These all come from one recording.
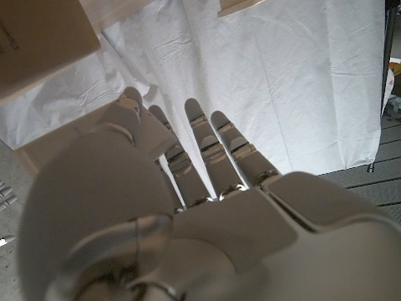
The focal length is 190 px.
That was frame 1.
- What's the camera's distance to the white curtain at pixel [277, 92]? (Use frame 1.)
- 0.757 meters.
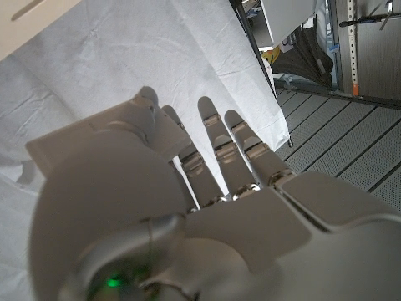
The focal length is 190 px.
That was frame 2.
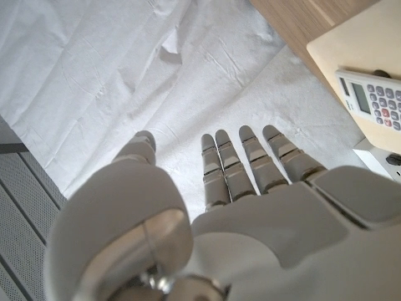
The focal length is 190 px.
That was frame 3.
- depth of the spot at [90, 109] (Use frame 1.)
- It's 0.756 meters away.
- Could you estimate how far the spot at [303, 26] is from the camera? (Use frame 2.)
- Approximately 1.710 meters.
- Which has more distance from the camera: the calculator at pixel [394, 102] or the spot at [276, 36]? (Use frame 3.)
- The spot at [276, 36] is more distant.
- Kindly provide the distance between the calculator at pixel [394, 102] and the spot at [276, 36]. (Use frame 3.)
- About 0.413 meters apart.
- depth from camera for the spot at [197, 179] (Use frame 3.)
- Approximately 0.560 meters.
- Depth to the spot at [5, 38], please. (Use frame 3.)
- Maybe 0.692 meters.
